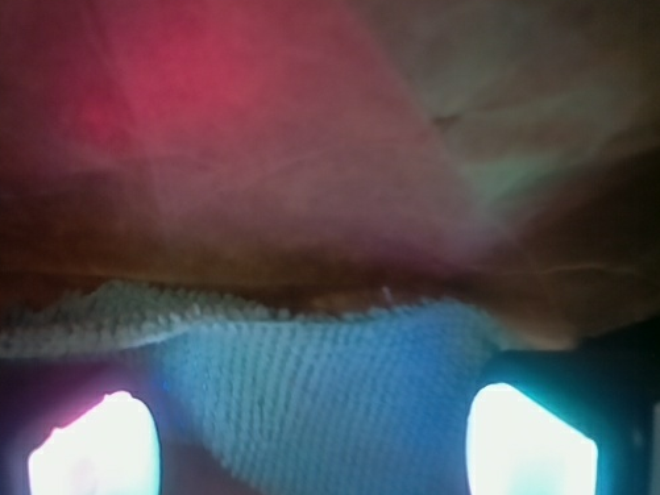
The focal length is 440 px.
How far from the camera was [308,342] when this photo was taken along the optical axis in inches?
3.38

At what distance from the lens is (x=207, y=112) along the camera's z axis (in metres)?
0.069

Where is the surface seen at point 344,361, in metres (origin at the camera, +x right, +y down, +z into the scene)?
(0.003, 0.022, 0.086)

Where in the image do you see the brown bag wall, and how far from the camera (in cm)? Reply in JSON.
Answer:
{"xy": [291, 116], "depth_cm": 6.9}

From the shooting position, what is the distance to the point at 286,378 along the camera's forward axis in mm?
87

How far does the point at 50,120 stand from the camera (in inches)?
2.67

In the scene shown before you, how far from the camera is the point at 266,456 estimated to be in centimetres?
8.9

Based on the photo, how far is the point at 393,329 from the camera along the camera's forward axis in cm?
8.6

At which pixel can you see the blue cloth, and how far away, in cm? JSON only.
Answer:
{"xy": [331, 403], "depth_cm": 8.7}

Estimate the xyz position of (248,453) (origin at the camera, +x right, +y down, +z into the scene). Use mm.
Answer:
(-17, 43, 89)

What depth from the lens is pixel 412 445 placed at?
0.288 ft

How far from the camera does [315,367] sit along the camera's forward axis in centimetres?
8.6
